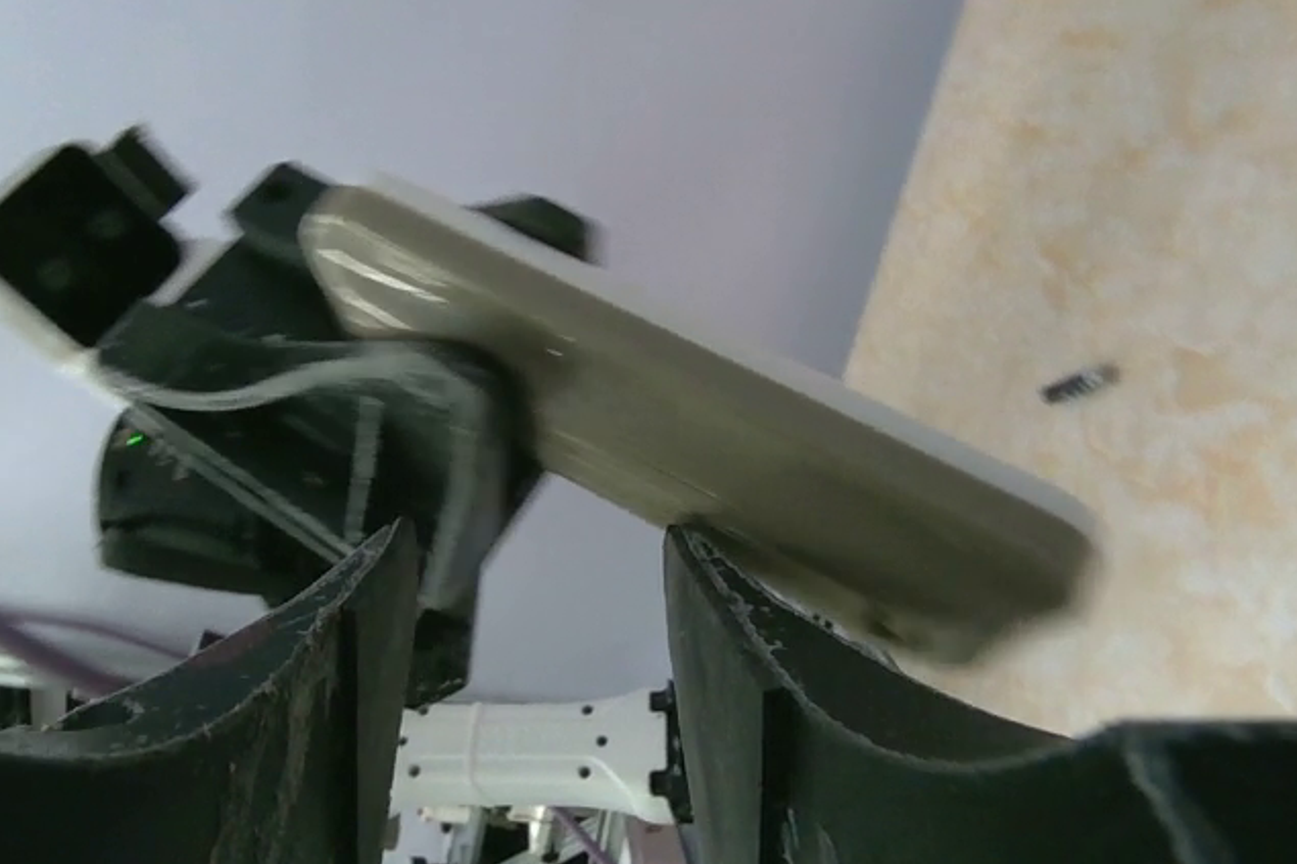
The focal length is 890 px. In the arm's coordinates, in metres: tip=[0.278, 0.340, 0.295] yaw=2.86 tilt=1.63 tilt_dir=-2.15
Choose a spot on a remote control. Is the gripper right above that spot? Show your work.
Remote control: pixel (699, 423)
Going straight down, the gripper lands: right of the image
Error right in the image ≈ 0.032 m (as if seen from straight overhead; perspective puts the point's pixel left of the landing spot)
Error up in the image ≈ -0.006 m
Image right, in the arm's axes = (cos(yaw), sin(yaw)) = (cos(2.86), sin(2.86)) = (-0.961, 0.278)
Image up, in the arm's axes = (-sin(yaw), cos(yaw)) = (-0.278, -0.961)
Move = error right × image right + error up × image up = 0.032 × (-0.961, 0.278) + (-0.006) × (-0.278, -0.961) = (-0.029, 0.015) m
Goal = tip + move = (0.278, 0.340) + (-0.029, 0.015) = (0.249, 0.355) m
Distance to move = √((-0.029)² + 0.015²) = 0.033 m
Lined up (within 0.02 m)? 0.033 ≥ 0.02, so no
